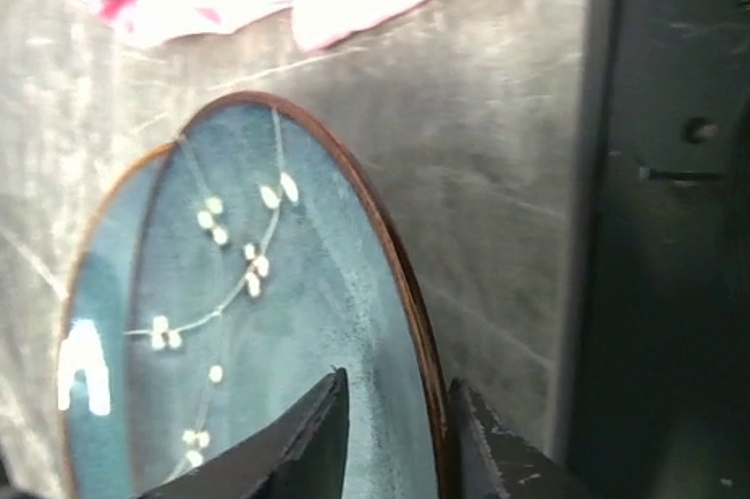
Euclidean distance to the teal plate seen at (241,272) from fingertips - 9 cm
